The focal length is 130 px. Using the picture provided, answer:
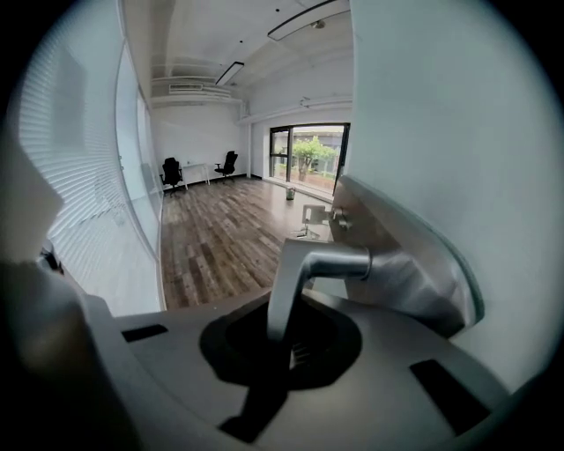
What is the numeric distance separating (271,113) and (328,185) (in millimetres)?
2483

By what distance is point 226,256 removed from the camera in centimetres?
145.4

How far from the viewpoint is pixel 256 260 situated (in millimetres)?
1442

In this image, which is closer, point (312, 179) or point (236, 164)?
point (312, 179)

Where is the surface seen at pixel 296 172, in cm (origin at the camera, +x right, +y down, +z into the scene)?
(45.8, -157.8, 402.2)

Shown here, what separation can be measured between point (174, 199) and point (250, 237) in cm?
287.9

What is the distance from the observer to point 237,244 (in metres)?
1.67

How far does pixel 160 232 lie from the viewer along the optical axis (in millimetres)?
1742

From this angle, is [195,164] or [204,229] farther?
[195,164]

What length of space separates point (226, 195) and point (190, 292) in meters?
2.68

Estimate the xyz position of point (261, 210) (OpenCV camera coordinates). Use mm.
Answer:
(-402, -218, 2551)

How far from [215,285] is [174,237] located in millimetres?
1199

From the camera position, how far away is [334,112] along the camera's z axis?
234.8 cm

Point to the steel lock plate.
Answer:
(397, 263)

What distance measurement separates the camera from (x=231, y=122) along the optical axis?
4092mm

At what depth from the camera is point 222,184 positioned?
4.20m

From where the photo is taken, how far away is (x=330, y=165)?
3.09 metres

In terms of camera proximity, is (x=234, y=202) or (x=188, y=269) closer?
(x=188, y=269)
